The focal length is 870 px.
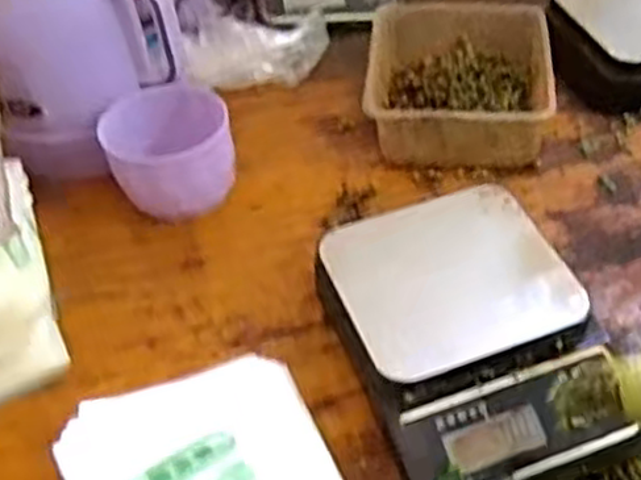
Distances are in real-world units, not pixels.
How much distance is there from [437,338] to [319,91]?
370 mm

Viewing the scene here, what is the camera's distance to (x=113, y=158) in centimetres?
68.3

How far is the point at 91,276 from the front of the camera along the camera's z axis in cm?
66.9

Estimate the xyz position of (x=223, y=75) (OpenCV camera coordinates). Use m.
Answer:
(-0.080, -0.143, 0.812)

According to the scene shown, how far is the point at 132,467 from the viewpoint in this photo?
511 mm

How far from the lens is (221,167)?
2.299 ft

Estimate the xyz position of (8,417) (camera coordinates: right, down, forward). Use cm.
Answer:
(-19.2, 11.4, 58.6)

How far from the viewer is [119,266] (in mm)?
678

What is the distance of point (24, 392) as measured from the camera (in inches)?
23.44

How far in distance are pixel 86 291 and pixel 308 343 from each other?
0.560ft

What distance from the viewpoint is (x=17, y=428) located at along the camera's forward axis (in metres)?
0.577

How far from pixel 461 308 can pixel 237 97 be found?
374 mm

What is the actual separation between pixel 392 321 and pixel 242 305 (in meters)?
0.143

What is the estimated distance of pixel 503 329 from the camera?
0.528 m

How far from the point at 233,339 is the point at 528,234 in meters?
0.215

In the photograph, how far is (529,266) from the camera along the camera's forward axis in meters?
0.558

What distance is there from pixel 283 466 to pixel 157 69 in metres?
0.391

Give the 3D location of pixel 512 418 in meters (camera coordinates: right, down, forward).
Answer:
(0.115, 0.107, 0.501)
